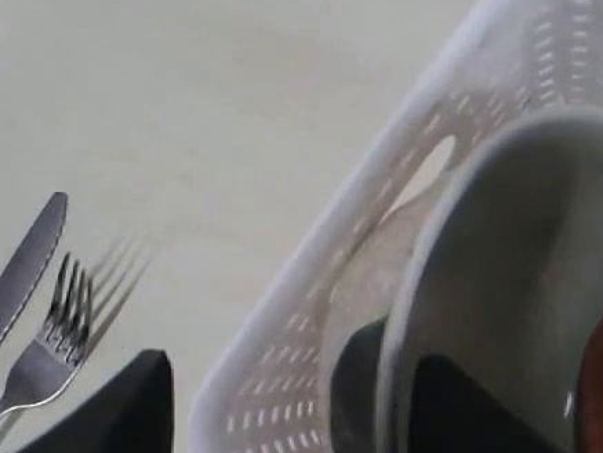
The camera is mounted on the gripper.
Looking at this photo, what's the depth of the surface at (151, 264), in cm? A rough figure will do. Approximately 27 centimetres
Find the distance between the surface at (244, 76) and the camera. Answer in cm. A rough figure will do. Approximately 27 centimetres
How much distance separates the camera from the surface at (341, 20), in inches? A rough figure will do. Approximately 10 inches
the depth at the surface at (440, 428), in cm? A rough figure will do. Approximately 10 centimetres
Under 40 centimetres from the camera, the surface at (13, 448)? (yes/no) Yes
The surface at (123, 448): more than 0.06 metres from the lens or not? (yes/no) Yes
